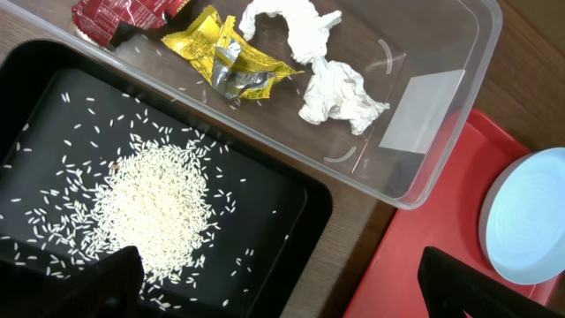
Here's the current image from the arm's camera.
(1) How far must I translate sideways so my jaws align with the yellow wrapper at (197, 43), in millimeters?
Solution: 74 mm left
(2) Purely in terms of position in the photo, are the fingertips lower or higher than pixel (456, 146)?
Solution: lower
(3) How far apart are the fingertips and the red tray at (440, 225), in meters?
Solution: 0.328 m
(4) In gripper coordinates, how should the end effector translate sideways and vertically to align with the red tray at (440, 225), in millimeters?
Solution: 195 mm right and 157 mm down
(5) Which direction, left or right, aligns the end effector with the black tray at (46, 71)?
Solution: left
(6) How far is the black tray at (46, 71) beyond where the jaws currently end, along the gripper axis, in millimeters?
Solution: 157 mm
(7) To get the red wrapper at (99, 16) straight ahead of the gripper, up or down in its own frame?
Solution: up
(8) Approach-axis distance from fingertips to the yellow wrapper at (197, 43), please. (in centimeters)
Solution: 19.4 cm
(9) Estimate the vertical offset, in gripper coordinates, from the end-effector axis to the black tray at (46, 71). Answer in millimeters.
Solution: 37 mm up
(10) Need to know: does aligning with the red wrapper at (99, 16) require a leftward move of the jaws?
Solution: yes
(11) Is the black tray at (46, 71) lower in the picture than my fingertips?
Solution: no
